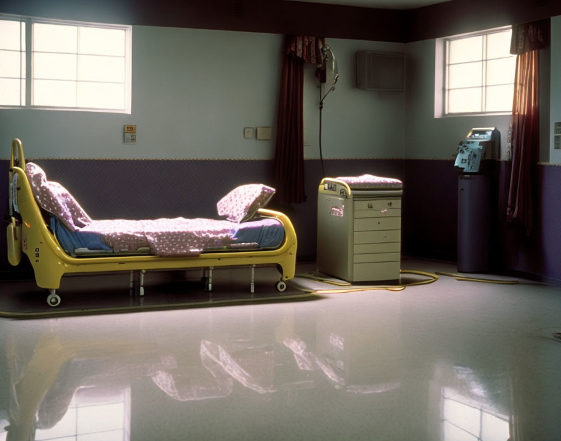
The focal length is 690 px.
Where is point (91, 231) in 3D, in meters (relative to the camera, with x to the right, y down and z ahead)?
(-1.51, 0.08, 5.51)

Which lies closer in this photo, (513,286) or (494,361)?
(494,361)

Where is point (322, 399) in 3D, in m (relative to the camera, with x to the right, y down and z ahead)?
(0.21, 0.88, 3.41)

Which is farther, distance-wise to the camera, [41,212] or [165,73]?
[165,73]

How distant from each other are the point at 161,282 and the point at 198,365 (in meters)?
2.65

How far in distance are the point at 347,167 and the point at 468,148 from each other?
1488 mm

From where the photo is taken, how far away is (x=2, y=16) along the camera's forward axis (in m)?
6.44

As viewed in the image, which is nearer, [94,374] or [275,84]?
[94,374]

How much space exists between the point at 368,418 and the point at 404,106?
559 cm

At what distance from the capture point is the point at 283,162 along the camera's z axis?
745 cm

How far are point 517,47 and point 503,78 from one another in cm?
61

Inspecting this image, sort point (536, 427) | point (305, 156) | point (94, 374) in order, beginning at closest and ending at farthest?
1. point (536, 427)
2. point (94, 374)
3. point (305, 156)

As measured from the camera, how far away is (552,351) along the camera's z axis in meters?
4.30

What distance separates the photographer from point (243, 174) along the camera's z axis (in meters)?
7.41

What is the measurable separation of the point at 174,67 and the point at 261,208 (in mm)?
1827

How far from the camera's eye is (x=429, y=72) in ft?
25.8

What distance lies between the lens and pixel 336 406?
3.33 metres

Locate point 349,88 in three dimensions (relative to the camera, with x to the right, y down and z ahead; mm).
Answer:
(782, -1502, 7870)

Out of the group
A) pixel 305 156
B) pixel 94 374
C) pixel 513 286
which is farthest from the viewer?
pixel 305 156

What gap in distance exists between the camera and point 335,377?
3769mm

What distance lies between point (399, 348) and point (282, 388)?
1099mm

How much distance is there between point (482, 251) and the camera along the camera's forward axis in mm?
7053

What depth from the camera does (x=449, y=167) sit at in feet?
25.2
